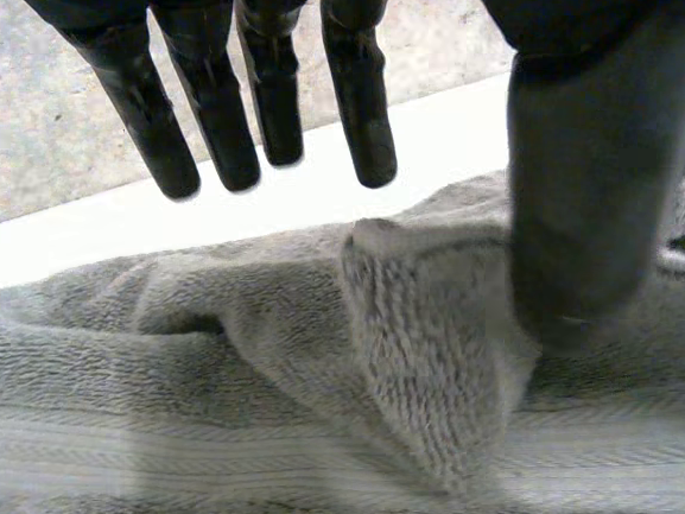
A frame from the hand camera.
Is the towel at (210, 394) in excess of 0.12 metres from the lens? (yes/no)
yes

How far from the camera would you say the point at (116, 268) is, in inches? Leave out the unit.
10.0

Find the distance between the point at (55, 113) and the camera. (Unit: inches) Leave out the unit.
21.9

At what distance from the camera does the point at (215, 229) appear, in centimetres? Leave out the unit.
46.3

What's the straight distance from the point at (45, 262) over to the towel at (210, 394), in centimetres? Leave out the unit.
35.1

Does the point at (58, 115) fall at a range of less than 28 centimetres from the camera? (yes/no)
no

